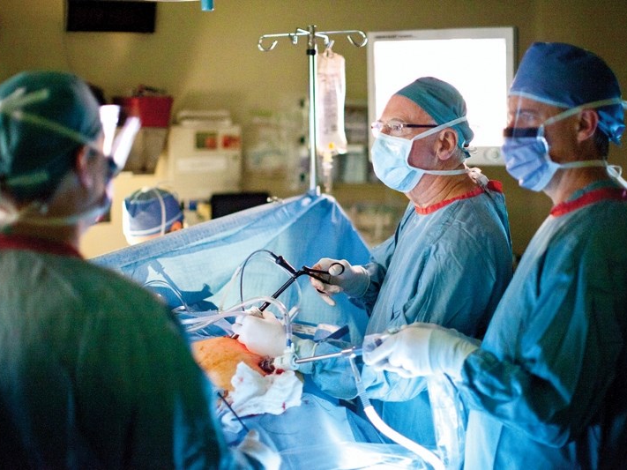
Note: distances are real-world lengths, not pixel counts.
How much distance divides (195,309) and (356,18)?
2.62 metres

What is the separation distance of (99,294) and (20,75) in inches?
13.7

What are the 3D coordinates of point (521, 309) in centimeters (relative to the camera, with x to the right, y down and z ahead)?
(39, 14, 128)

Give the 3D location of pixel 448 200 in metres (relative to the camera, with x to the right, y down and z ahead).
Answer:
(0.35, -0.09, 1.76)

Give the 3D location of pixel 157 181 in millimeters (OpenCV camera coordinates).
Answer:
(-943, -325, 4167)

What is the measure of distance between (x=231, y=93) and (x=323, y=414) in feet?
9.63

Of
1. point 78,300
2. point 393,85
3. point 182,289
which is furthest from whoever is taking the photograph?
point 393,85

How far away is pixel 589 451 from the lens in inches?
50.7

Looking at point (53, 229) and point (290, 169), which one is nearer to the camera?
point (53, 229)

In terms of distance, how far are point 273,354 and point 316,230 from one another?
2.21ft

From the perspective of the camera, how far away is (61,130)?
0.99 metres

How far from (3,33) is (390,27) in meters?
2.23

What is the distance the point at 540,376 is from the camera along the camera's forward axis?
1199mm

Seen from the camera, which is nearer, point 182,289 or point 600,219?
point 600,219

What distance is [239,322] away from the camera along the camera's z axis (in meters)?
1.77

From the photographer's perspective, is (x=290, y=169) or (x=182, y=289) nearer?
(x=182, y=289)

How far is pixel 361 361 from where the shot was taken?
163 cm

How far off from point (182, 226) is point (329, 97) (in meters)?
0.88

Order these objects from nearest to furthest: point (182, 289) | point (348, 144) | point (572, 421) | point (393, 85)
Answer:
point (572, 421) → point (182, 289) → point (393, 85) → point (348, 144)

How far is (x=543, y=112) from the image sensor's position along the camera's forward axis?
52.5 inches

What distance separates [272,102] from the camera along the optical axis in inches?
166

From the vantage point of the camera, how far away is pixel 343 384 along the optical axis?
1640 mm

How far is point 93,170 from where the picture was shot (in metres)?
1.05
